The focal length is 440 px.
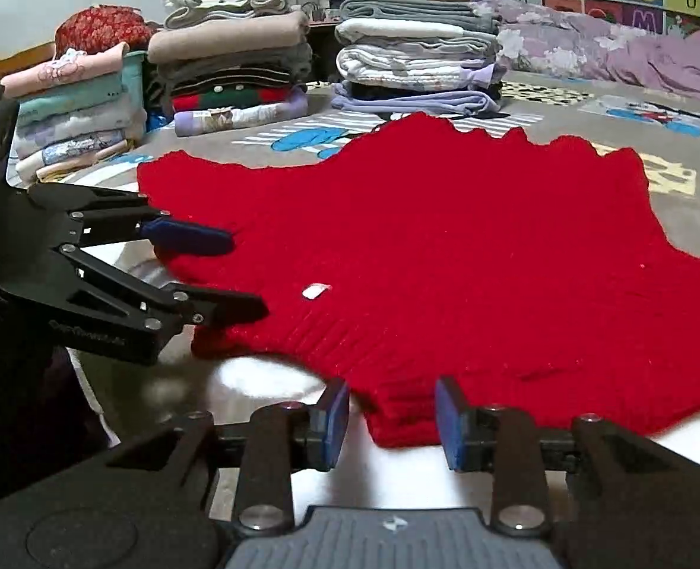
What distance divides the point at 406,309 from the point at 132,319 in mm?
117

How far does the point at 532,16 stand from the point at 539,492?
1.776 m

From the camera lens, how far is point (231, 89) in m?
0.628

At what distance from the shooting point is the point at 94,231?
21.5cm

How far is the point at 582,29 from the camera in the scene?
1241 millimetres

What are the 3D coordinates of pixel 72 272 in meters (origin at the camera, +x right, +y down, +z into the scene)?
(-0.120, -0.005, 0.164)

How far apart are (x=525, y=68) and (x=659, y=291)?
4.469ft

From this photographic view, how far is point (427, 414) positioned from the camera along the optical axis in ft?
0.465

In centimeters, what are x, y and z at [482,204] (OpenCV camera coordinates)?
(8.5, -5.2, 27.4)

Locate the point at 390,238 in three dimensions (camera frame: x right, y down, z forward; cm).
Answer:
(2.3, -2.6, 25.0)

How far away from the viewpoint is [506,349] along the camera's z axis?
0.153 m

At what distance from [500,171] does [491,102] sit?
12.63 inches

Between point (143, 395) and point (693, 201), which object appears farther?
point (693, 201)

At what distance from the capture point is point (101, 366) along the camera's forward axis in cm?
20.3

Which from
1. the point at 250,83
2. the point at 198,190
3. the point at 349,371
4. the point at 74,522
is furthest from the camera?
the point at 250,83

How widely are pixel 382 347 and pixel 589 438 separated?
0.335ft

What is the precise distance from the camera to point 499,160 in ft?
1.107

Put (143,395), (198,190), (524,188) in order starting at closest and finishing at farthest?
(143,395) → (524,188) → (198,190)

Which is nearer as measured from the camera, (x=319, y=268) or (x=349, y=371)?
(x=349, y=371)

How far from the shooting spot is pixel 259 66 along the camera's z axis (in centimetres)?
61.9

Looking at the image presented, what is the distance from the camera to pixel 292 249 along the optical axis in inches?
9.96

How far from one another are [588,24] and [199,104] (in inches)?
57.04

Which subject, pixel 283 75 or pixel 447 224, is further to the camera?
pixel 283 75
